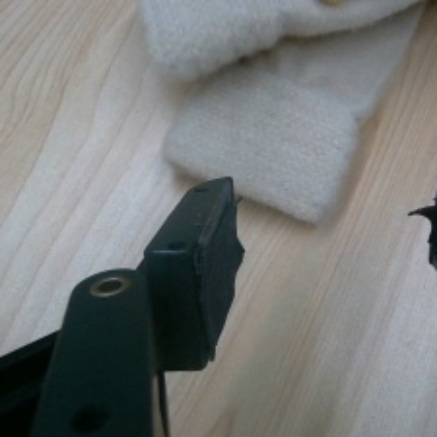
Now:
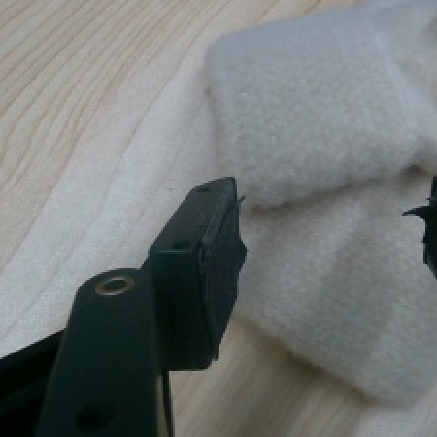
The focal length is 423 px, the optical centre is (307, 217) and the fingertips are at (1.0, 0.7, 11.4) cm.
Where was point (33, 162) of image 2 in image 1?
[36, 107]
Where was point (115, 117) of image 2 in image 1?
[90, 69]
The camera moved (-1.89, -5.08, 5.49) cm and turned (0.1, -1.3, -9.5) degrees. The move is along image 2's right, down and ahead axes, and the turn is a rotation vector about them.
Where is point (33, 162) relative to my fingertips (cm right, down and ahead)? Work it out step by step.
Match in image 1: (36, 107)
Lens distortion: small
Corrected for the turn = (36, 107) rotated by (-0.1, 1.3, 9.5) degrees = (71, 67)
Disparity in y = 67 - 162 = -95 px
Pixels from centre = 67 - 217 = -150 px
Depth = (focal length · move down - pixels from centre · move ahead) / disparity = (423 · (-5.08) - (-150) · 5.49) / (-95) = (-2148.84 - (-823.5)) / (-95) = -1325.34 / (-95) = 14.0 cm
Right of the camera = (x - centre x) · depth / focal length = (33 - 307) · 14.0 / 423 = -9.1 cm
Down from the camera = (y - centre y) · depth / focal length = (162 - 217) · 14.0 / 423 = -1.8 cm
Offset = (right, down, depth) - fingertips = (-9.1, -1.8, 14.0) - (1.0, 0.7, 11.4) = (-10.1, -2.5, 2.6) cm
Is that point where the fingertips would close? no
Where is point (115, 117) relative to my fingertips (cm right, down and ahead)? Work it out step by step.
Match in image 1: (90, 69)
Lens distortion: small
Corrected for the turn = (90, 69) rotated by (-0.1, 1.3, 9.5) degrees = (129, 39)
Disparity in y = 39 - 117 = -78 px
Pixels from centre = 39 - 217 = -178 px
Depth = (focal length · move down - pixels from centre · move ahead) / disparity = (423 · (-5.08) - (-178) · 5.49) / (-78) = (-2148.84 - (-977.22)) / (-78) = -1171.62 / (-78) = 15.0 cm
Right of the camera = (x - centre x) · depth / focal length = (115 - 307) · 15.0 / 423 = -6.8 cm
Down from the camera = (y - centre y) · depth / focal length = (117 - 217) · 15.0 / 423 = -3.5 cm
Offset = (right, down, depth) - fingertips = (-6.8, -3.5, 15.0) - (1.0, 0.7, 11.4) = (-7.8, -4.2, 3.6) cm
Is that point where the fingertips would close? no
